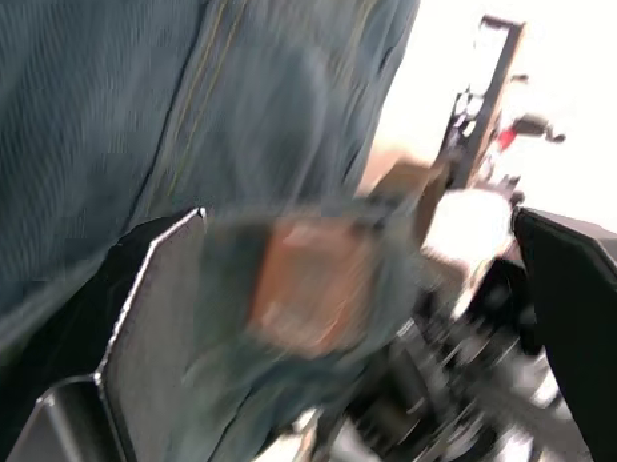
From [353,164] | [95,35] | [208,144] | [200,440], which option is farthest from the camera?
[353,164]

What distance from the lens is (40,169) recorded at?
0.242 ft

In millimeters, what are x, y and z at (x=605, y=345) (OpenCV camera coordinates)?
(39, 15, 69)

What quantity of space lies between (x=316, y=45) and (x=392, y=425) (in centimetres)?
14.4

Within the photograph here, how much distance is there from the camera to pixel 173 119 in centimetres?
9.9

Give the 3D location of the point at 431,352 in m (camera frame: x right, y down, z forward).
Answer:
(0.045, 0.044, 0.194)

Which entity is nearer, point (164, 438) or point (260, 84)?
point (164, 438)

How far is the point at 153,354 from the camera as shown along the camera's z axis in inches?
2.75

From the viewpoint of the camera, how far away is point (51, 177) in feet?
0.249

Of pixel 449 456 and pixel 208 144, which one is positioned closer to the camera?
pixel 208 144

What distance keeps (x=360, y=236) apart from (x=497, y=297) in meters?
0.130

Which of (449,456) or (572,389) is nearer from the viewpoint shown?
(572,389)

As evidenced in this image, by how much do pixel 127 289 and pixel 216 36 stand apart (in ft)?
0.187

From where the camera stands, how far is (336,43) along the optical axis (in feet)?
0.524

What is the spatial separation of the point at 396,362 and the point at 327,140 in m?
0.085

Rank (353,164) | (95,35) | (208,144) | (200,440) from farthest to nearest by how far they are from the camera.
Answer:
1. (353,164)
2. (200,440)
3. (208,144)
4. (95,35)

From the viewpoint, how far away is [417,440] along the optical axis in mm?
202

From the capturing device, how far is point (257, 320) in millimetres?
154

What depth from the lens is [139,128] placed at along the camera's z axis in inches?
3.53

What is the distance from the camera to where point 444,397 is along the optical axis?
0.197 m

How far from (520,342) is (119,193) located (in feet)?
0.643

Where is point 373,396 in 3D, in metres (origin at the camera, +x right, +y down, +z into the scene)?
(0.026, 0.066, 0.214)

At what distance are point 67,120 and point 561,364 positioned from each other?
81 millimetres
